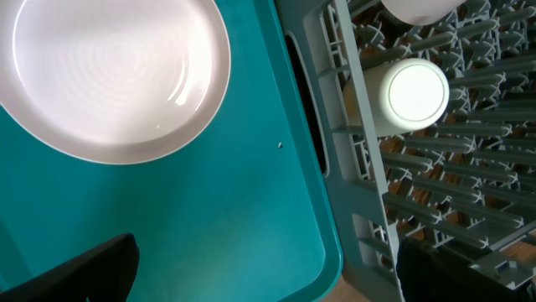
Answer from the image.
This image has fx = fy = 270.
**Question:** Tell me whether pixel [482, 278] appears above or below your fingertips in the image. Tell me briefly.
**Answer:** Pixel [482, 278] appears below the fingertips in the image.

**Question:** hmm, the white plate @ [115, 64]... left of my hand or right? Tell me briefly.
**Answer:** Left!

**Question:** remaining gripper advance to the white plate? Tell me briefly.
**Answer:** I'd say 18.0 cm.

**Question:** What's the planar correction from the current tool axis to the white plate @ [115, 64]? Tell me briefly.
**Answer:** Shift 13.6 cm left and 3.6 cm up.

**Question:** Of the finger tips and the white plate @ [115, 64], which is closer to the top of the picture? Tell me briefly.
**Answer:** The white plate @ [115, 64] is nearer the top of the picture than the finger tips.

